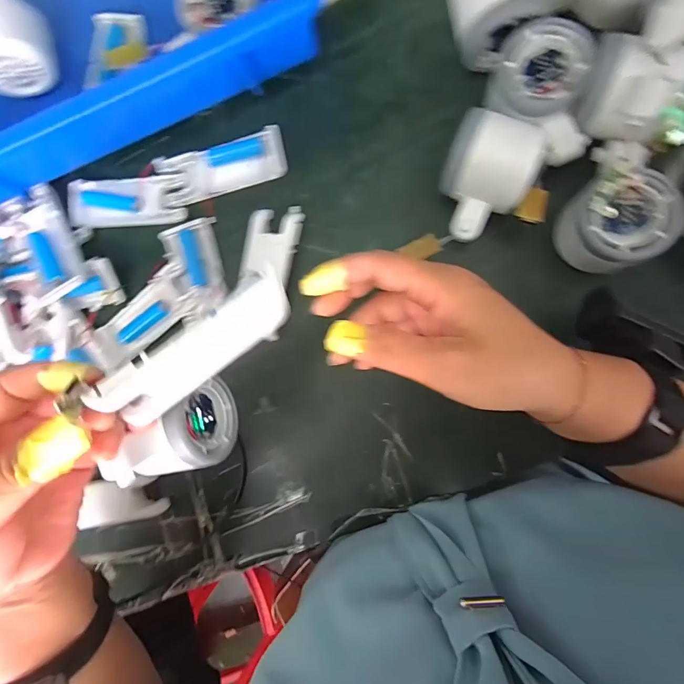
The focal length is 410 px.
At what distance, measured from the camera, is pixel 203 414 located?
0.839 ft

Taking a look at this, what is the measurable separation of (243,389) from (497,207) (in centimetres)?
24.3

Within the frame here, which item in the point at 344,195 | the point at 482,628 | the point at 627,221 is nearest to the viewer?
the point at 482,628

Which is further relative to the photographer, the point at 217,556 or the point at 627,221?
the point at 217,556

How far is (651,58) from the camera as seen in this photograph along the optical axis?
24.3cm

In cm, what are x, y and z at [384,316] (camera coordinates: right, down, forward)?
(2.6, -1.6, 24.9)

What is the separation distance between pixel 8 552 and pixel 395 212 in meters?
0.324

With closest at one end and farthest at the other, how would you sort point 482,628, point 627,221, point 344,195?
point 482,628 → point 627,221 → point 344,195

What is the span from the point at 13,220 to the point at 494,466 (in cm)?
45.7

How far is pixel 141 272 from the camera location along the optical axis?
0.374 metres

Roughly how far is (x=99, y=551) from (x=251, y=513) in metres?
0.154

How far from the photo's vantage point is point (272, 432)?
0.350 m

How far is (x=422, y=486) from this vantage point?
32.9 cm

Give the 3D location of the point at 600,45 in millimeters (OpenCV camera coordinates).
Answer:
(164, -187, 258)

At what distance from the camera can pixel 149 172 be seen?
13.94 inches

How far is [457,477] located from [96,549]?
33.2 centimetres

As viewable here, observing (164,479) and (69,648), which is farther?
(164,479)

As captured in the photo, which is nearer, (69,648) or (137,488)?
(69,648)

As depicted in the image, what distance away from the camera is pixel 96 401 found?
0.587ft

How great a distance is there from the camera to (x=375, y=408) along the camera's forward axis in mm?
335

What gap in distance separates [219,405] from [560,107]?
300mm

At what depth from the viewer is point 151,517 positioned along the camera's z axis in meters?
0.357

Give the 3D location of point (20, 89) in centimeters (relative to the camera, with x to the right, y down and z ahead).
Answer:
(-27.5, -21.6, 34.9)
